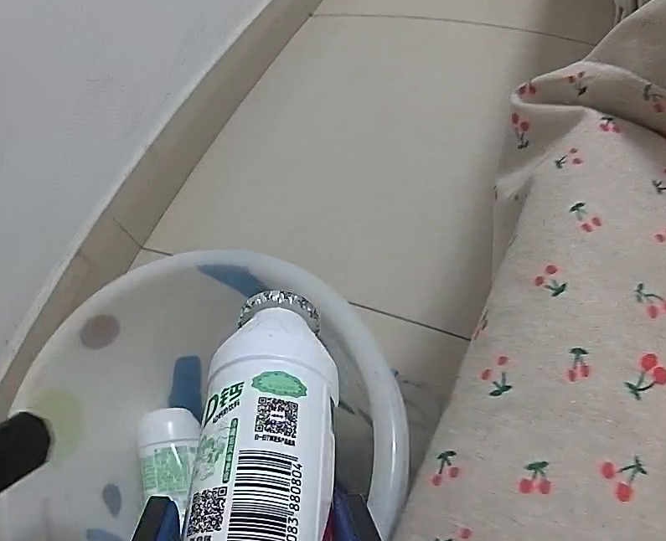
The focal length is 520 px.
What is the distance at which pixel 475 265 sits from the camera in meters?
0.550

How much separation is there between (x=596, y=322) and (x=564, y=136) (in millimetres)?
92

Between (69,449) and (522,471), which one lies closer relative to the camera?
(522,471)

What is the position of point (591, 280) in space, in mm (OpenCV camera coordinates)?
(92, 0, 168)

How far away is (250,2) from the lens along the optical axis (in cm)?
79.7

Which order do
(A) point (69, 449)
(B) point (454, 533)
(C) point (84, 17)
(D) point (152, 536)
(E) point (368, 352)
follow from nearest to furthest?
(D) point (152, 536) < (B) point (454, 533) < (E) point (368, 352) < (A) point (69, 449) < (C) point (84, 17)

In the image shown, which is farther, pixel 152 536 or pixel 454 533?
pixel 454 533

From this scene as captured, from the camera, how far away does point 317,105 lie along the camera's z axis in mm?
761

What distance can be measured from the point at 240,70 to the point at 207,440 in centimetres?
78.5

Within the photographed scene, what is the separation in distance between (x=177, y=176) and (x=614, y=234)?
0.651 metres

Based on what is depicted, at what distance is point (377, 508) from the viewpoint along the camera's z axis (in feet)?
0.494

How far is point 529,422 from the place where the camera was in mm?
149

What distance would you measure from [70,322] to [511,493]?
0.206 meters

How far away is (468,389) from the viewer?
16.4 cm

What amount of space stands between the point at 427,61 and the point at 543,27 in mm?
232

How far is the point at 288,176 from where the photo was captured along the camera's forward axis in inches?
27.15

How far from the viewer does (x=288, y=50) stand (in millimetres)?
877

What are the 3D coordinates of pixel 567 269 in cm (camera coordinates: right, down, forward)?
(8.3, -0.4, 17.1)

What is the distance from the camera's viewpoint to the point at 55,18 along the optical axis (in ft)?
1.644

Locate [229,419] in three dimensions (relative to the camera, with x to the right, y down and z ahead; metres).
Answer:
(-0.024, 0.035, 0.117)

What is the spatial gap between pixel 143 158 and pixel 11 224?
0.688 feet

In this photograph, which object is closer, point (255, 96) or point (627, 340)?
point (627, 340)

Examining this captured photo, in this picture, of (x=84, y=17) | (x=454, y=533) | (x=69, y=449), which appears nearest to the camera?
(x=454, y=533)
